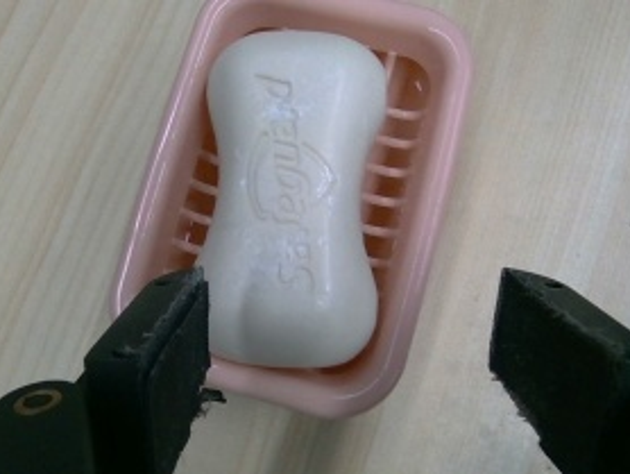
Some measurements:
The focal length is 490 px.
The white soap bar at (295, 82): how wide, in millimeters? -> 36 millimeters
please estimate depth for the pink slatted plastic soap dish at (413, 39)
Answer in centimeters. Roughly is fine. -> 15 centimeters
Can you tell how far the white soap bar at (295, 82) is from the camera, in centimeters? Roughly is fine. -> 13 centimeters
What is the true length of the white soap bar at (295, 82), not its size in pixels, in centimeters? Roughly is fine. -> 9 centimeters
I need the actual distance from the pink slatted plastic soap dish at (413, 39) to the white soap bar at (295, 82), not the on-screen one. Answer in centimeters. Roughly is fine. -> 5 centimeters
